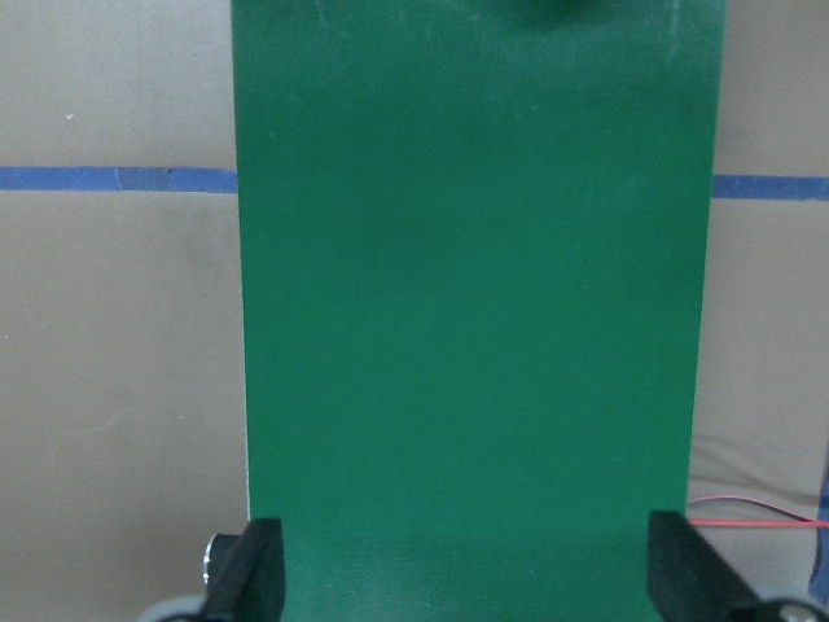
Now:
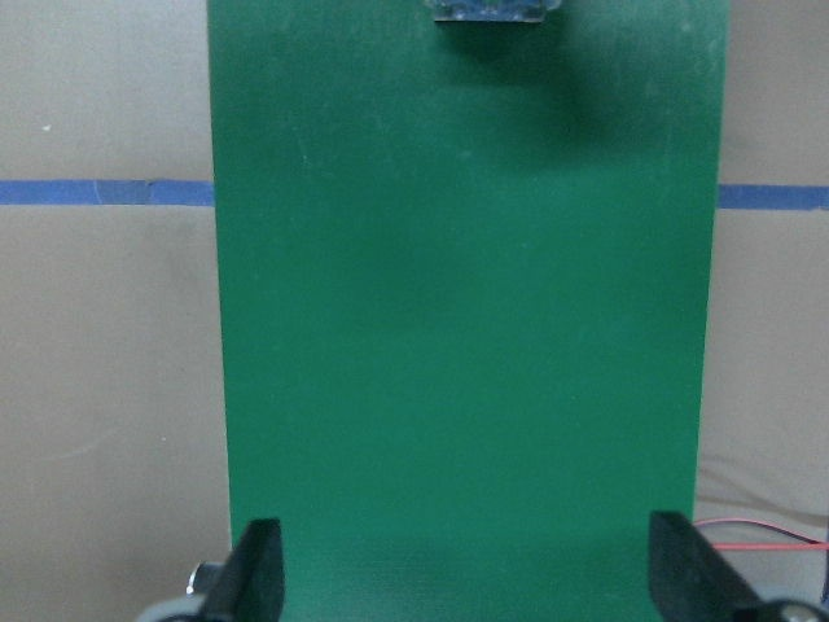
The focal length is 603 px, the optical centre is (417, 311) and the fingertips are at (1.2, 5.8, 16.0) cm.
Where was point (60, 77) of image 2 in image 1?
[82, 67]
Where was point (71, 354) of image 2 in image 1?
[92, 334]
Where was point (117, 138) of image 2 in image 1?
[137, 126]
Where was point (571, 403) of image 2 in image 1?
[571, 388]
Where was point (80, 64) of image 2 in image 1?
[102, 54]
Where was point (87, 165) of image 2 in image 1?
[108, 152]
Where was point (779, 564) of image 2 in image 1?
[773, 542]
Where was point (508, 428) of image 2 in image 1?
[510, 414]
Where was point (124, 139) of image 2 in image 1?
[145, 128]
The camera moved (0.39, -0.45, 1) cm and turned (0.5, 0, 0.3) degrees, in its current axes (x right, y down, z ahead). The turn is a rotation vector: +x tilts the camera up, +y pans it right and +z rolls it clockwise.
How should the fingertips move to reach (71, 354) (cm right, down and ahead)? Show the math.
Match in image 1: (92, 334)
Lens distortion: small
With the camera's turn undone = (92, 334) rotated by (-0.5, 0, -0.3) degrees = (92, 341)
Shift in x = 92 - 71 = 21 px
Pixels from centre = 92 - 417 = -325 px
Depth = (focal length * move right - pixels from centre * move ahead) / shift = (603 * 0.39 - (-325) * 1) / 21 = (235.17 - (-325)) / 21 = 560.17 / 21 = 26.7 cm
Right of the camera = (x - centre x) * depth / focal length = (71 - 417) * 26.7 / 603 = -15.3 cm
Down from the camera = (y - centre y) * depth / focal length = (354 - 311) * 26.7 / 603 = 1.9 cm
From the fingertips = (right, down, depth) - fingertips = (-15.3, 1.9, 26.7) - (1.2, 5.8, 16.0) = (-16.5, -3.9, 10.7) cm
Between the fingers? no
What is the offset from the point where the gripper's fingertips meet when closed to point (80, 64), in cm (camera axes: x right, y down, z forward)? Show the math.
Match in image 1: (102, 54)
Lens distortion: small
With the camera's turn undone = (102, 54) rotated by (-0.5, 0, -0.3) degrees = (102, 62)
Shift in x = 102 - 80 = 22 px
Pixels from centre = 102 - 417 = -315 px
Depth = (focal length * move right - pixels from centre * move ahead) / shift = (603 * 0.39 - (-315) * 1) / 22 = (235.17 - (-315)) / 22 = 550.17 / 22 = 25.0 cm
Right of the camera = (x - centre x) * depth / focal length = (80 - 417) * 25.0 / 603 = -14.0 cm
Down from the camera = (y - centre y) * depth / focal length = (64 - 311) * 25.0 / 603 = -10.2 cm
From the fingertips = (right, down, depth) - fingertips = (-14.0, -10.2, 25.0) - (1.2, 5.8, 16.0) = (-15.2, -16.0, 9.0) cm
Between the fingers? no
